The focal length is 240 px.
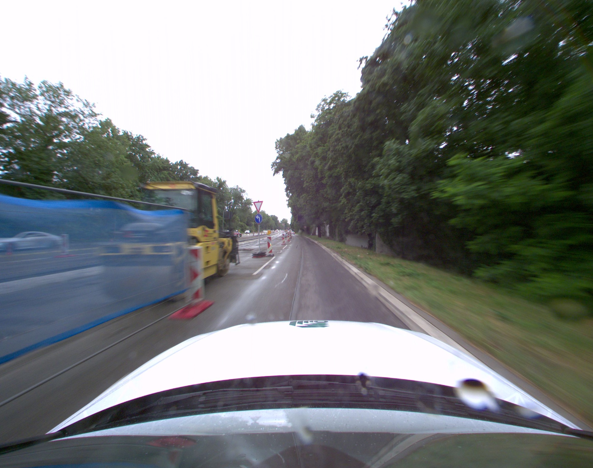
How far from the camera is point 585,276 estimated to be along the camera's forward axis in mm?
4602

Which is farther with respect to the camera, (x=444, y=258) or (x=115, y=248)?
(x=444, y=258)

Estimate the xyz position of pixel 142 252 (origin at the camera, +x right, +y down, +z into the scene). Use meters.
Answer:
(-2.33, 0.27, 3.73)

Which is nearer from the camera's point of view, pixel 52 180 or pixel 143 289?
pixel 143 289

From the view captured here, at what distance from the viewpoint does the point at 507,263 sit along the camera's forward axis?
6059 millimetres

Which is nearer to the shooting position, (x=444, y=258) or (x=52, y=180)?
(x=444, y=258)

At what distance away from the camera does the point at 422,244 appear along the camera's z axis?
575 inches

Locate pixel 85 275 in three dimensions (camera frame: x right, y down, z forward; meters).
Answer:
(-2.48, 0.48, 2.93)

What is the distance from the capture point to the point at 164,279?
428 centimetres

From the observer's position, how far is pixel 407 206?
33.6 ft

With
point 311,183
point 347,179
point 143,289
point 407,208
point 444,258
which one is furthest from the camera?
point 311,183

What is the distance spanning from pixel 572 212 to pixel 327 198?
32477 mm

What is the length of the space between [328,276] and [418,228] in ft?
31.8

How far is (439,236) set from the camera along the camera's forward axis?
1380 cm

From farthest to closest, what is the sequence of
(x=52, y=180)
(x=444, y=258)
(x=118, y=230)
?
1. (x=52, y=180)
2. (x=444, y=258)
3. (x=118, y=230)

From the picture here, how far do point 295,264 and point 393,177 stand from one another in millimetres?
5492

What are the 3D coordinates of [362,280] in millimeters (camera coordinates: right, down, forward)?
(1960, 1330, 6909)

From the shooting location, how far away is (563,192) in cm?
565

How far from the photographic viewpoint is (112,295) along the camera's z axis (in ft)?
10.6

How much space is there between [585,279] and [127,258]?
8.38 metres

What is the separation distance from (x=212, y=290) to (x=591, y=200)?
23.1ft

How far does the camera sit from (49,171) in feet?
75.2

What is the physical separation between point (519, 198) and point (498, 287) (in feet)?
7.98
